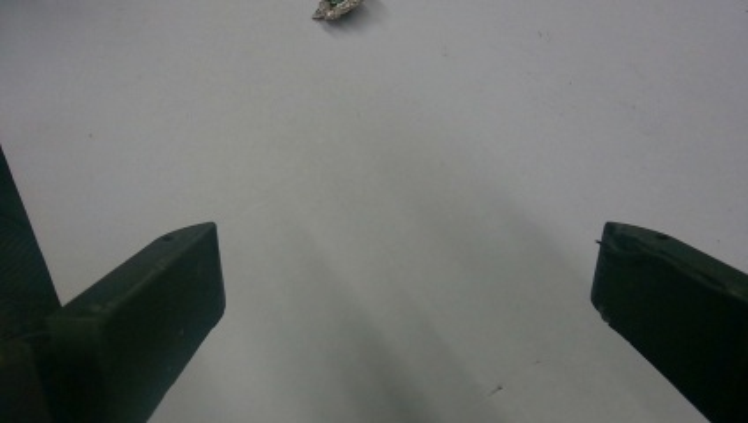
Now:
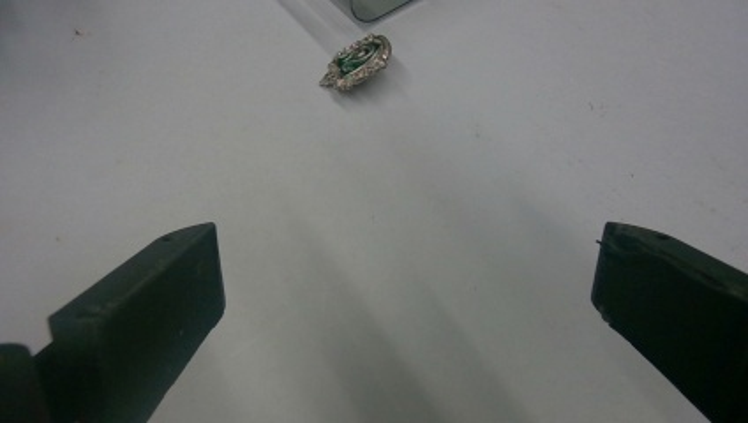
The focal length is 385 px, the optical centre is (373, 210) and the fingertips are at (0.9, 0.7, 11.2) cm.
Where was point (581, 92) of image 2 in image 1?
[531, 22]
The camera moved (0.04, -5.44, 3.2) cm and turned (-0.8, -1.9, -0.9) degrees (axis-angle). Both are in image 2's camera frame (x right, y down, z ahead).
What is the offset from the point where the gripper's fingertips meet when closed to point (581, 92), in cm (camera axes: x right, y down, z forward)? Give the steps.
In image 1: (531, 22)
Lens distortion: small
Corrected for the turn = (531, 22) rotated by (0.8, 1.9, 0.9) degrees = (550, 15)
Disparity in y = 15 − 92 = -77 px
Pixels from centre = 15 − 210 = -195 px
Depth = (focal length × move down − pixels from centre × move ahead) ÷ disparity = (385 × (-5.44) − (-195) × 3.2) ÷ (-77) = (-2094.4 − (-624)) ÷ (-77) = -1470.4 ÷ (-77) = 19.1 cm
Right of the camera = (x − centre x) × depth ÷ focal length = (581 − 373) × 19.1 ÷ 385 = 10.3 cm
Down from the camera = (y − centre y) × depth ÷ focal length = (92 − 210) × 19.1 ÷ 385 = -5.9 cm
From the fingertips = (right, down, depth) − fingertips = (10.3, -5.9, 19.1) − (0.9, 0.7, 11.2) = (9.4, -6.6, 7.9) cm
Between the fingers? no
